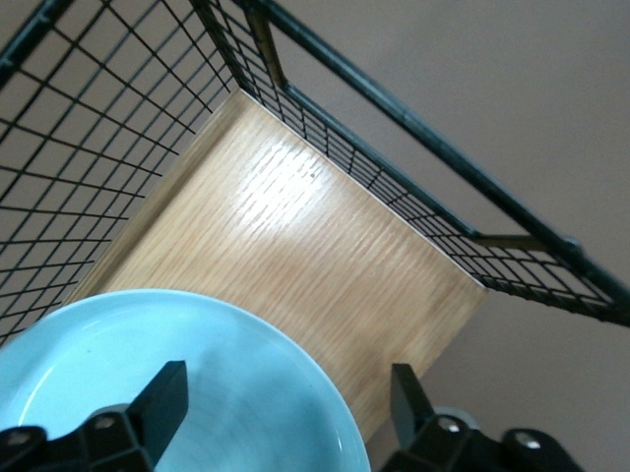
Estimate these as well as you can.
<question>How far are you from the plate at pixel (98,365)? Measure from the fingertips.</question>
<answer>~3.6 in</answer>
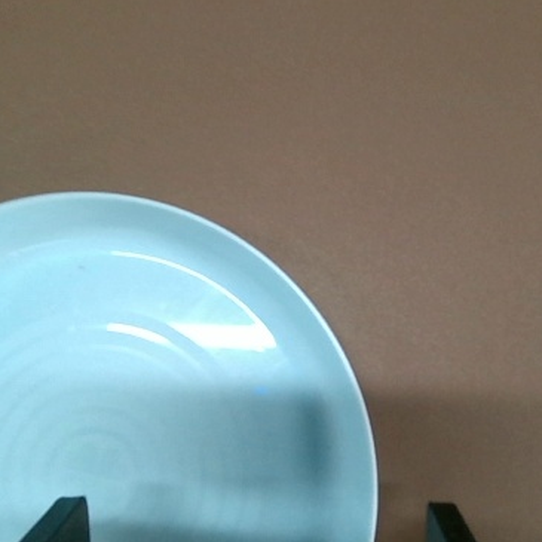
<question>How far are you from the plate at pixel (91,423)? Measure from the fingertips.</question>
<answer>~2.7 in</answer>
